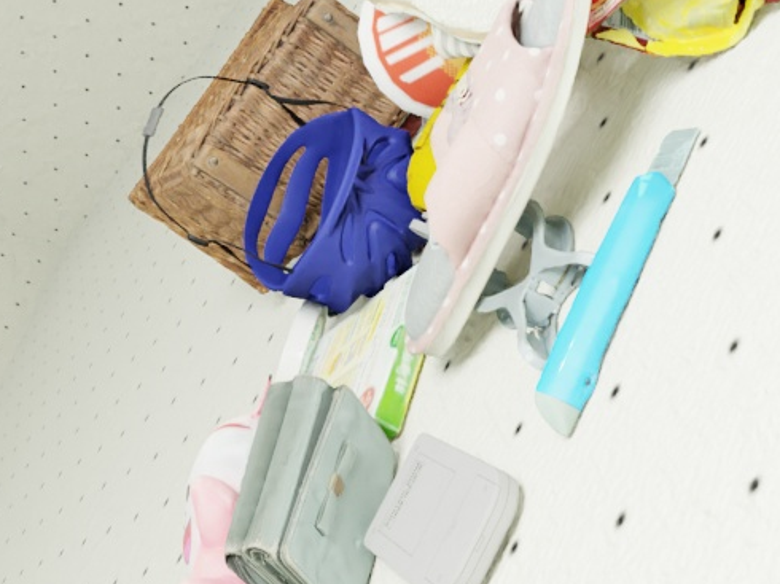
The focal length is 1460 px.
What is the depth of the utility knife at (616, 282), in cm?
77.2
